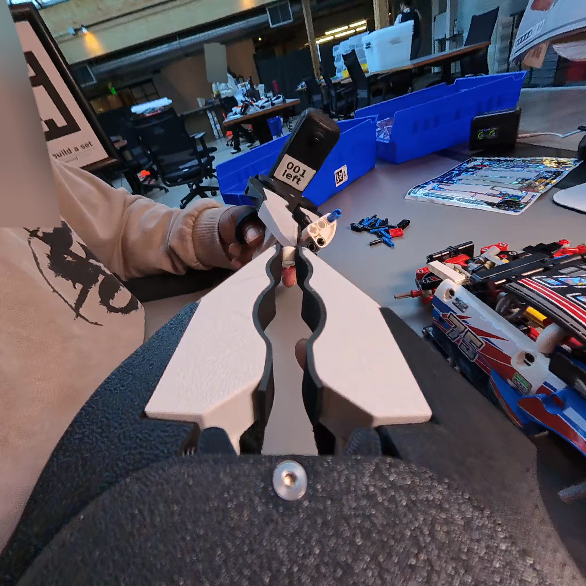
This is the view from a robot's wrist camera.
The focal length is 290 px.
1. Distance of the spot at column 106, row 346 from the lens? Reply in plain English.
Somewhere near 28.5 centimetres.
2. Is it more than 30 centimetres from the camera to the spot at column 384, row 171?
yes
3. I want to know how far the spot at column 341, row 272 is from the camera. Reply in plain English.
34.8 centimetres, roughly.
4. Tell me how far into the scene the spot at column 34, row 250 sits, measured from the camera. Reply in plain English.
25.7 centimetres.
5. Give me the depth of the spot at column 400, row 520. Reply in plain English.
4.7 centimetres.
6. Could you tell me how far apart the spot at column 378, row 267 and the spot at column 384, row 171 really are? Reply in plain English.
It comes to 36.0 centimetres.
